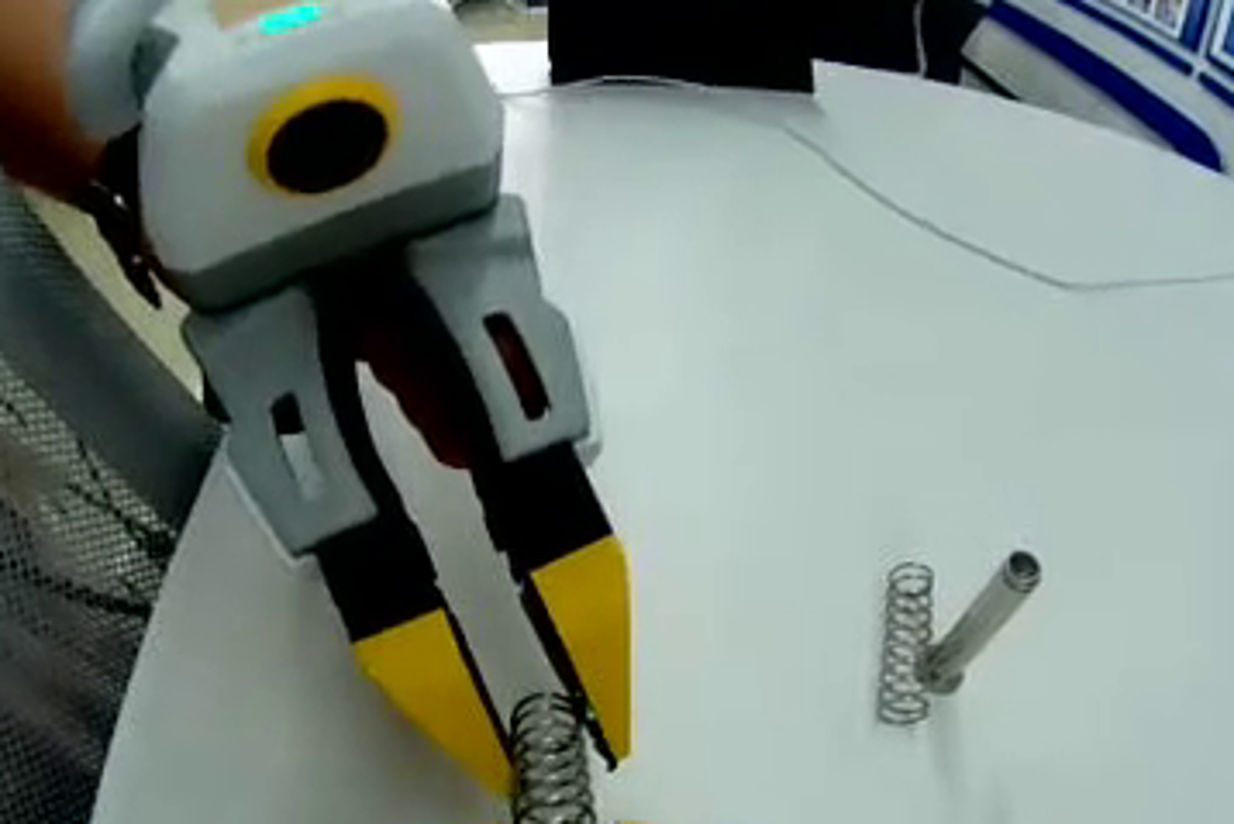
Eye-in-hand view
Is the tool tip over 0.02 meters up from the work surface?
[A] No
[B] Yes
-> B
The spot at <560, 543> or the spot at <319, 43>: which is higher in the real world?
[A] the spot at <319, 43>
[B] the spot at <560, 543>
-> A
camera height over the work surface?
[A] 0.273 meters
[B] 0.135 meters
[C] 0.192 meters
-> C
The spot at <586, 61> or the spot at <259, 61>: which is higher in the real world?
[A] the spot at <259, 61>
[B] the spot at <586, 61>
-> A
